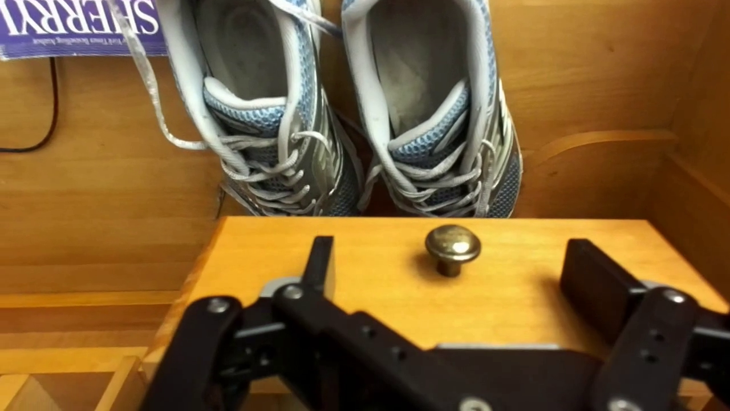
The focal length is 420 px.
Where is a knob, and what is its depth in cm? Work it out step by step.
Location: (453, 244)
Opposite edges: (434, 229), (466, 263)
Span in pixels = sqrt((466 - 434)^2 + (263 - 229)^2) = 47 px
Physical span: about 1.9 cm
Distance from the camera = focal length * physical span / span in pixels = 420 * 1.9 / 47 = 17.0 cm
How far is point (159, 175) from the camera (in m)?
0.368
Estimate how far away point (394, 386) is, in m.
0.076
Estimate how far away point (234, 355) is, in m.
0.106
